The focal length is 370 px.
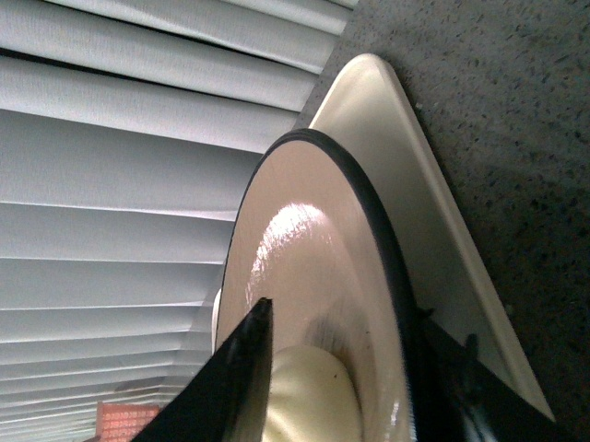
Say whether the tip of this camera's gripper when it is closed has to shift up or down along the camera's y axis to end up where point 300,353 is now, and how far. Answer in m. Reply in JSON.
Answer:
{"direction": "down", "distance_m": 0.032}

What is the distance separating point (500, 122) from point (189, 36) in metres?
0.198

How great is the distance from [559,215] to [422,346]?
57 millimetres

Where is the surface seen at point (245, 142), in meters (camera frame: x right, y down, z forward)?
(-0.041, -0.069, 0.305)

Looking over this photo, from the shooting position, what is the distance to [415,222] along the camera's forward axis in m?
0.146

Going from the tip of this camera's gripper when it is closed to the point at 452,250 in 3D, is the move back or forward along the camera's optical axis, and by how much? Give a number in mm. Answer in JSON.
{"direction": "forward", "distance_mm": 26}

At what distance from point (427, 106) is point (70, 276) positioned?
0.550m

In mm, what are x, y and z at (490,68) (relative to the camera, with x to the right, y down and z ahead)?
(68, -55, 126)

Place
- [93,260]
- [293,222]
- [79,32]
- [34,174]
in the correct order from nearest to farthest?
[293,222]
[79,32]
[34,174]
[93,260]

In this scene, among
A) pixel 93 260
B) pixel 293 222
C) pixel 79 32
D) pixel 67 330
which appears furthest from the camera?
pixel 67 330

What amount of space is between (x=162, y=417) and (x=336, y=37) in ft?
0.822

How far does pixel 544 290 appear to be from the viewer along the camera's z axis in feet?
0.333

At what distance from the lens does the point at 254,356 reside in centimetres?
8.4

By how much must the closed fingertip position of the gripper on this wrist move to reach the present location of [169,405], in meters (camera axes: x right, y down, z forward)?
(-0.030, 0.009, -0.037)

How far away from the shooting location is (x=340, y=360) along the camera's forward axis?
6.10 inches

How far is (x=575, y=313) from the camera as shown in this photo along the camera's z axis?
94mm

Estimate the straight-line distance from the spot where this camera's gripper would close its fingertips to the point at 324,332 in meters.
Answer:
0.081

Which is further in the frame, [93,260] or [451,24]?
[93,260]

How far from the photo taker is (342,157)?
0.418 feet

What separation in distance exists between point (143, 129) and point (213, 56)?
0.082 metres

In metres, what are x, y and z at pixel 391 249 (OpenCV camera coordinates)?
(0.025, 0.006, 0.096)

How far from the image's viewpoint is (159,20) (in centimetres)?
21.8

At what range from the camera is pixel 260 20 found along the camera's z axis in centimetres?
22.9

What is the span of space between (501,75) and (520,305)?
0.248 ft

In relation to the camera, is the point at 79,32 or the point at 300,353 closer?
the point at 300,353

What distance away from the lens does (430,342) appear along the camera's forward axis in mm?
79

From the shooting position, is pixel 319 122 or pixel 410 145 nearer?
pixel 410 145
